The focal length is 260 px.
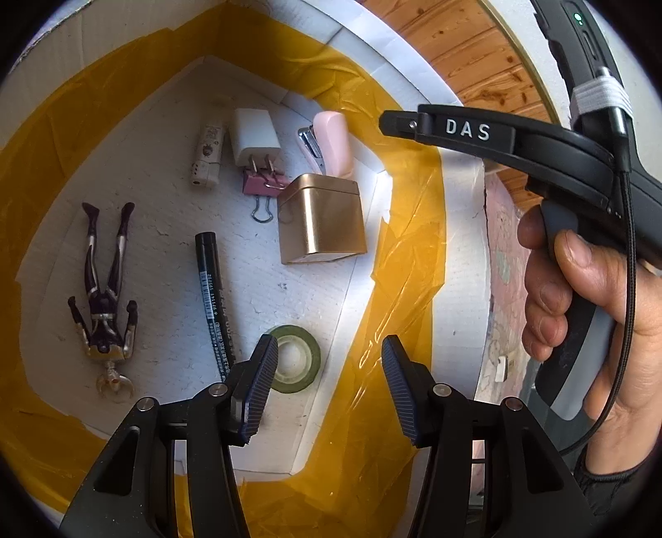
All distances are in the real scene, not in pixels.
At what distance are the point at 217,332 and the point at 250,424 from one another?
0.083 meters

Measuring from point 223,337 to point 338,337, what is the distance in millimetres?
92

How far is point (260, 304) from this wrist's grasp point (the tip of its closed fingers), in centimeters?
6.2

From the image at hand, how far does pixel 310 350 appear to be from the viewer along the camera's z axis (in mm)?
180

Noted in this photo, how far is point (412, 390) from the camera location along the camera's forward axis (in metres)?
0.078

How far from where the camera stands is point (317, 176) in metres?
0.151

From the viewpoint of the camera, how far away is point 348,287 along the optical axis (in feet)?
0.702

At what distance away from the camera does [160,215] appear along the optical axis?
0.136 meters

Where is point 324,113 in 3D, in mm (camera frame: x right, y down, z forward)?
(-2, -124, 169)

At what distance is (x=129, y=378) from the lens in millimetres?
113

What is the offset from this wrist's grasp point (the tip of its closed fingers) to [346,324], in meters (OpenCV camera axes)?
(0.015, 0.005, 0.070)

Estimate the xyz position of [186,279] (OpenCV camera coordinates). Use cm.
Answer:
(-8.9, 0.3, 14.3)

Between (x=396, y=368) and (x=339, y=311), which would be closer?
(x=396, y=368)

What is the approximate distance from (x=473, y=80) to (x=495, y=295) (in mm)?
438

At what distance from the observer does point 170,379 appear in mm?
129

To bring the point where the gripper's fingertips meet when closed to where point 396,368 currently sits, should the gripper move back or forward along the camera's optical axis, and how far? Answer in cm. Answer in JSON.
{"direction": "back", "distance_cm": 3.7}

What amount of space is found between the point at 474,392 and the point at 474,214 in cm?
10.4

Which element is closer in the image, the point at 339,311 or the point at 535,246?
the point at 535,246

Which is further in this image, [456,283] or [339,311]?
[339,311]

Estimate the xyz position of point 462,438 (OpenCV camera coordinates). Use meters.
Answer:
(0.037, 0.045, 0.052)

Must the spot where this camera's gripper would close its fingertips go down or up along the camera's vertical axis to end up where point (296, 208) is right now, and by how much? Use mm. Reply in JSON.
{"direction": "up", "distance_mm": 75}

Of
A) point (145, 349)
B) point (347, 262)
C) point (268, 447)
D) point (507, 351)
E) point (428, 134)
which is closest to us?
point (428, 134)

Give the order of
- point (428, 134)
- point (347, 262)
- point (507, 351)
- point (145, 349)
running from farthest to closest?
point (507, 351) > point (347, 262) > point (145, 349) > point (428, 134)

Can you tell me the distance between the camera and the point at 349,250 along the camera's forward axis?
16.1 centimetres

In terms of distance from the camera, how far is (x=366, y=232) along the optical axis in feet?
0.748

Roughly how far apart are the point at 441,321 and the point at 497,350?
0.370 m

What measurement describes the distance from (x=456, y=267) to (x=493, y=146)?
3.38 inches
